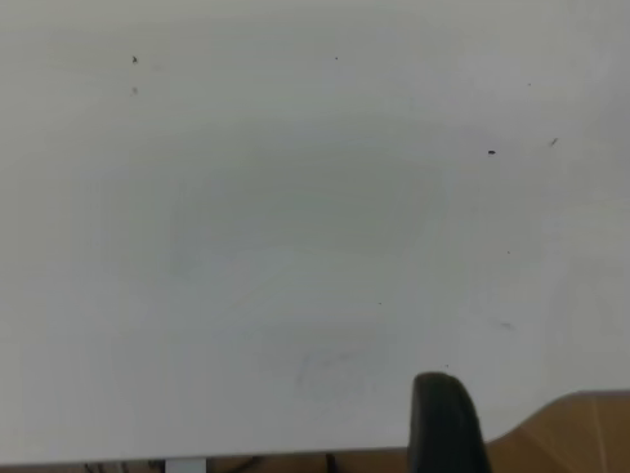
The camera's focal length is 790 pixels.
what is distance of pixel [260, 357] to the camera Answer: It's 40.9 centimeters away.
Pixel [237, 254]: less than 53 centimeters from camera? Answer: Yep
Does pixel [169, 21] lie beyond 70 centimeters of the camera? Answer: Nope
If I drew a straight line from pixel [169, 21] to pixel [260, 357], how long would it be? Answer: About 20.7 centimeters apart.
need distance pixel [380, 258] to pixel [44, 384] Answer: That's roughly 18.7 centimeters.
Range to pixel [392, 59]? Answer: Close to 46.1 centimeters.
Give me the depth of pixel [44, 384]. Answer: Maybe 40.5 centimeters.
